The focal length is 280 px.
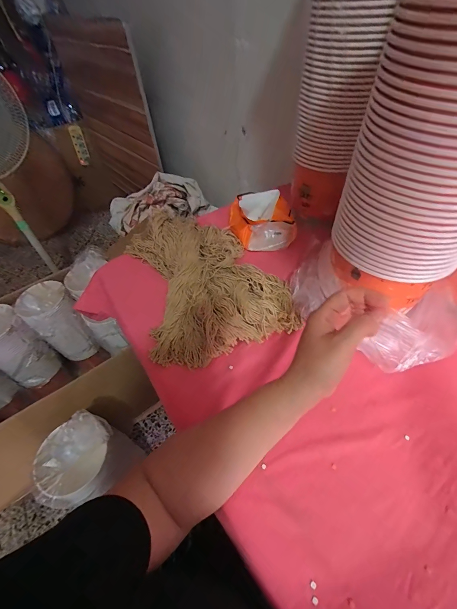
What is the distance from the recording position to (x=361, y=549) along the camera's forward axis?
291 millimetres

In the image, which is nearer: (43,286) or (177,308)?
(177,308)

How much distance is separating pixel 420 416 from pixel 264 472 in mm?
216

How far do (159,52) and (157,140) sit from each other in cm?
33.5

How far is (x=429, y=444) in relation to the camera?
1.137 feet

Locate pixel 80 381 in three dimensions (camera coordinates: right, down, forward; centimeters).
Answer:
(-40.9, 21.3, 77.5)

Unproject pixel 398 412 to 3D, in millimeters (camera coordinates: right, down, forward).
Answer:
(227, 144, 373)

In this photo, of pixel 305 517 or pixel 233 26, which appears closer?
pixel 305 517

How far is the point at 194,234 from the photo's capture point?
0.542 metres

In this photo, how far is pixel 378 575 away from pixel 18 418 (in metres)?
0.822

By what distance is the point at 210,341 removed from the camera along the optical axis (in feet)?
1.416

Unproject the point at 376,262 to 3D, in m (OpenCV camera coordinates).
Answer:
(0.184, -0.052, 0.348)

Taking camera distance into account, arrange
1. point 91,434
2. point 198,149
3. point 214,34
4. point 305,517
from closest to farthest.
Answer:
point 305,517 < point 91,434 < point 214,34 < point 198,149

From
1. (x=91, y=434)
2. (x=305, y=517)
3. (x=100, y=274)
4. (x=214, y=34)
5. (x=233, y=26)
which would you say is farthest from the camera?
(x=214, y=34)

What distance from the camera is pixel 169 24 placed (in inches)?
39.97

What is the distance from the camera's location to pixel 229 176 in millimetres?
1290

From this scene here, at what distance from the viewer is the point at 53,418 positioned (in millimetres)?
781

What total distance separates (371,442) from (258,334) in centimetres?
20.7

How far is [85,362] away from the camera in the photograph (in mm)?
1192

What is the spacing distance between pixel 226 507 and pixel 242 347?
0.683ft

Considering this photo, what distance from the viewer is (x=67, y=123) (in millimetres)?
2034

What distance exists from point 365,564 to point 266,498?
0.362 ft
